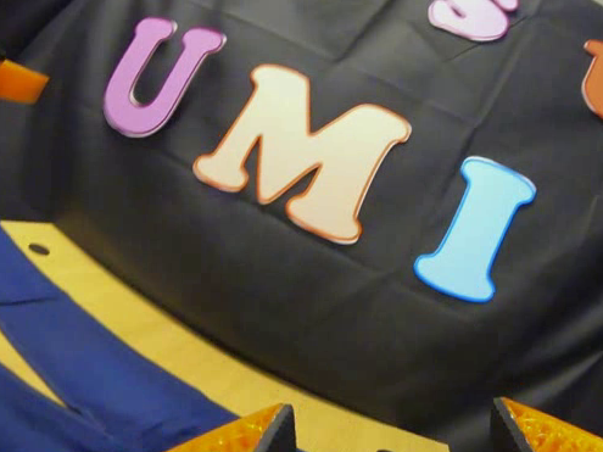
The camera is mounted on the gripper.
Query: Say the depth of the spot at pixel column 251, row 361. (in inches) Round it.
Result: 30 in
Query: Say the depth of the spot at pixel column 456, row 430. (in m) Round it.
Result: 0.66 m
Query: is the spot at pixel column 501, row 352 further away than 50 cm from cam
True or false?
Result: true
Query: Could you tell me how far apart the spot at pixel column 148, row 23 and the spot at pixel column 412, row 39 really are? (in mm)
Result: 628 mm
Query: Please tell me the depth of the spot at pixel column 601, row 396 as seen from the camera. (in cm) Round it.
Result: 57 cm
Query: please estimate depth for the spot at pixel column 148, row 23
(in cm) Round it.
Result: 79 cm
